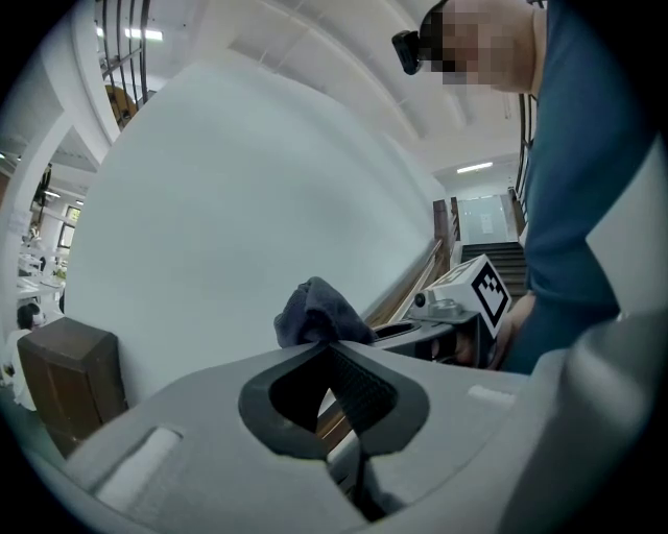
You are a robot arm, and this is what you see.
Prompt: Need depth of pixel (372, 223) from the camera.
Response: 69.0 centimeters.

Prompt: Need depth of the cloth at (312, 310) from the camera.
Response: 10.9 centimeters.

Prompt: Need depth of pixel (449, 324) from the camera.
Response: 12.1 centimeters.

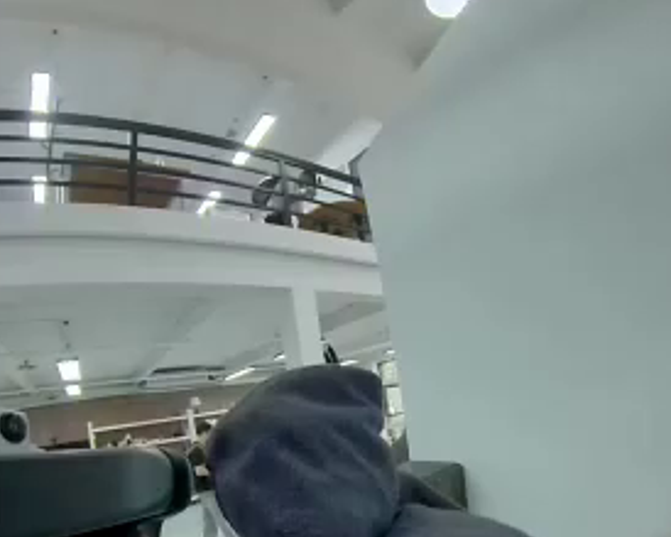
Prompt: Need depth of the cloth at (334, 496) from the camera.
Response: 8.6 centimeters.

Prompt: Need depth of pixel (226, 111) from the camera.
Response: 466.3 centimeters.

Prompt: Need depth of pixel (224, 243) from the camera.
Response: 261.6 centimeters.

